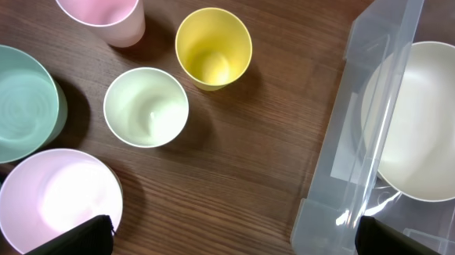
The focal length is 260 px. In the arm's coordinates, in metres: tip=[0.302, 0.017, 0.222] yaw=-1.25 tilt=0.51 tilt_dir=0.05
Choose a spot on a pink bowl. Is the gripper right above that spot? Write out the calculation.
Pink bowl: at (55, 201)
Going straight down, the gripper lands at: (208, 169)
Gap right in the image ~ -0.181 m
Gap up in the image ~ -0.039 m
Image right, in the arm's axes = (cos(yaw), sin(yaw)) = (cos(-1.25), sin(-1.25)) = (0.315, -0.949)
Image up, in the arm's axes = (-sin(yaw), cos(yaw)) = (0.949, 0.315)
Move = gap right * image right + gap up * image up = -0.181 * (0.315, -0.949) + (-0.039) * (0.949, 0.315) = (-0.094, 0.159) m
Goal = tip + move = (0.302, 0.017) + (-0.094, 0.159) = (0.208, 0.176) m
Distance to move = sqrt((-0.094)**2 + 0.159**2) = 0.185 m
Lined up (within 0.02 m)? 0.185 >= 0.02, so no
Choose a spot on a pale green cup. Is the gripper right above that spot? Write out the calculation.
Pale green cup: at (146, 106)
Going straight down, the gripper lands at: (208, 169)
Gap right in the image ~ -0.078 m
Gap up in the image ~ 0.079 m
Image right, in the arm's axes = (cos(yaw), sin(yaw)) = (cos(-1.25), sin(-1.25)) = (0.315, -0.949)
Image up, in the arm's axes = (-sin(yaw), cos(yaw)) = (0.949, 0.315)
Move = gap right * image right + gap up * image up = -0.078 * (0.315, -0.949) + 0.079 * (0.949, 0.315) = (0.050, 0.099) m
Goal = tip + move = (0.302, 0.017) + (0.050, 0.099) = (0.352, 0.116) m
Distance to move = sqrt(0.050**2 + 0.099**2) = 0.111 m
Lined up (within 0.02 m)? 0.111 >= 0.02, so no
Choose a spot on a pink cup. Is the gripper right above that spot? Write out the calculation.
Pink cup: at (102, 12)
Going straight down, the gripper lands at: (208, 169)
Gap right in the image ~ -0.133 m
Gap up in the image ~ 0.194 m
Image right, in the arm's axes = (cos(yaw), sin(yaw)) = (cos(-1.25), sin(-1.25)) = (0.315, -0.949)
Image up, in the arm's axes = (-sin(yaw), cos(yaw)) = (0.949, 0.315)
Move = gap right * image right + gap up * image up = -0.133 * (0.315, -0.949) + 0.194 * (0.949, 0.315) = (0.142, 0.187) m
Goal = tip + move = (0.302, 0.017) + (0.142, 0.187) = (0.444, 0.204) m
Distance to move = sqrt(0.142**2 + 0.187**2) = 0.235 m
Lined up (within 0.02 m)? 0.235 >= 0.02, so no
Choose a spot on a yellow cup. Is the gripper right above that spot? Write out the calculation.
Yellow cup: at (213, 48)
Going straight down, the gripper lands at: (208, 169)
Gap right in the image ~ 0.003 m
Gap up in the image ~ 0.156 m
Image right, in the arm's axes = (cos(yaw), sin(yaw)) = (cos(-1.25), sin(-1.25)) = (0.315, -0.949)
Image up, in the arm's axes = (-sin(yaw), cos(yaw)) = (0.949, 0.315)
Move = gap right * image right + gap up * image up = 0.003 * (0.315, -0.949) + 0.156 * (0.949, 0.315) = (0.149, 0.046) m
Goal = tip + move = (0.302, 0.017) + (0.149, 0.046) = (0.451, 0.063) m
Distance to move = sqrt(0.149**2 + 0.046**2) = 0.156 m
Lined up (within 0.02 m)? 0.156 >= 0.02, so no
